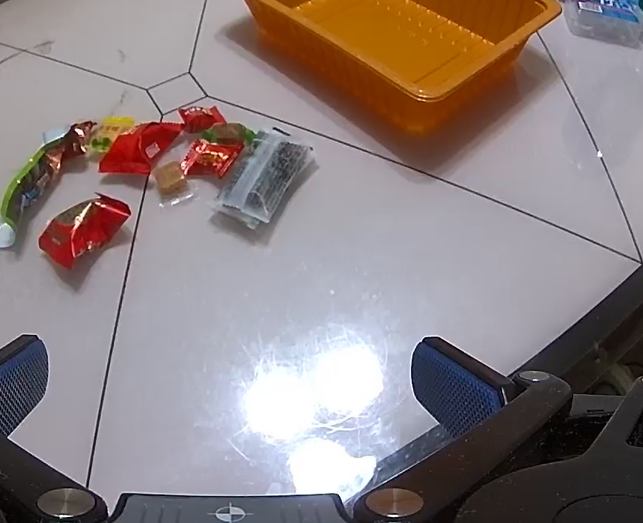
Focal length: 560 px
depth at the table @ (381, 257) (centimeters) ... 38.8
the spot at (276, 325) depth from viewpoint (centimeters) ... 36.1
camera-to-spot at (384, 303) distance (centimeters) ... 36.9
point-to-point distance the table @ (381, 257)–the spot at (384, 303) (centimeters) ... 3.6
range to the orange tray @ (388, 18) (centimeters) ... 54.8
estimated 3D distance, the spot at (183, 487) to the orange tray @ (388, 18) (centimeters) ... 48.1
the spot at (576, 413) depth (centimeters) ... 8.7
